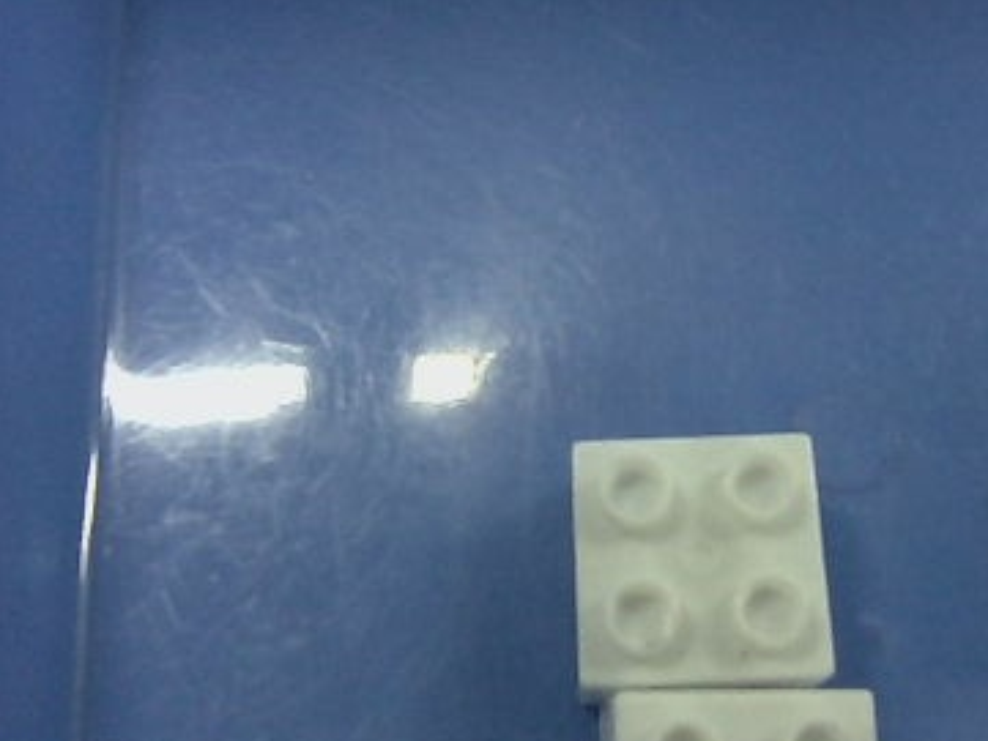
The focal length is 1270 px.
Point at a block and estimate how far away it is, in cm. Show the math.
Pixel: (696, 531)
Edge pixels: (692, 437), (707, 686)
Span in pixels = sqrt((707 - 692)**2 + (686 - 437)**2) = 249 px
Real span ~ 3.2 cm
Distance from the camera = focal length * real span / span in pixels = 1270 * 3.2 / 249 = 16.3 cm
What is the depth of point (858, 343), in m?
0.195
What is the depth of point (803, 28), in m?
0.215
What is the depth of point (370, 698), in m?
0.173
